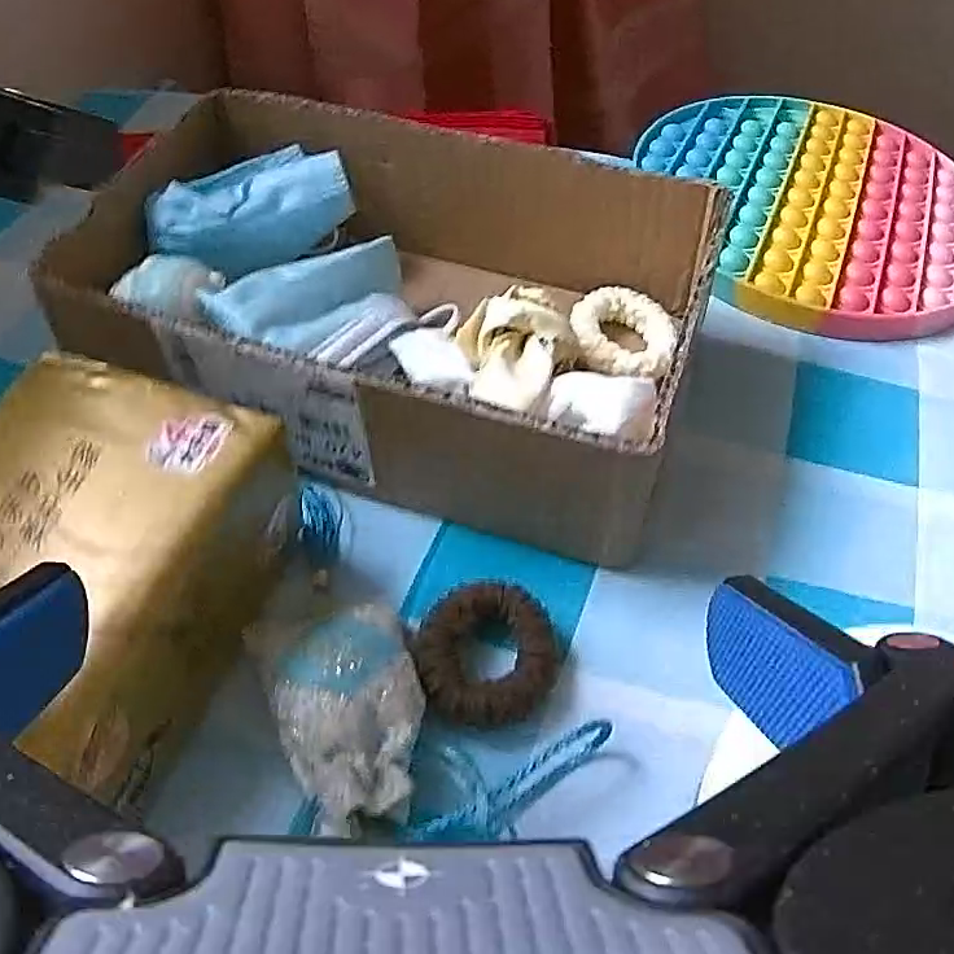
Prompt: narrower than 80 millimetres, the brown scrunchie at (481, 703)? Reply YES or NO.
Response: YES

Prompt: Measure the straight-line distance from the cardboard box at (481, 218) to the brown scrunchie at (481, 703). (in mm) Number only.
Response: 210

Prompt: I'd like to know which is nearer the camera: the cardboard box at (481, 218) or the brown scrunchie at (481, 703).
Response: brown scrunchie

